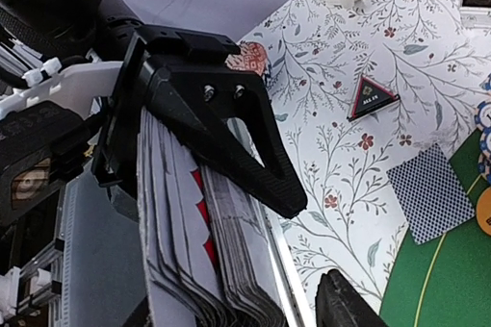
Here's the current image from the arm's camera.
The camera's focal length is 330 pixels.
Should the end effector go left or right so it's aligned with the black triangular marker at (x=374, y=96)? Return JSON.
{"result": "right"}

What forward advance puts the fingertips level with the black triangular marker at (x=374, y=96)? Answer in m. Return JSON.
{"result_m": 0.278}

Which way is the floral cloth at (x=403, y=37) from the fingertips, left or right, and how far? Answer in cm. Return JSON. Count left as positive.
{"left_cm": -20.4}

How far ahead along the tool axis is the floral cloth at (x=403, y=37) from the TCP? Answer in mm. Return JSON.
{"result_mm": 328}

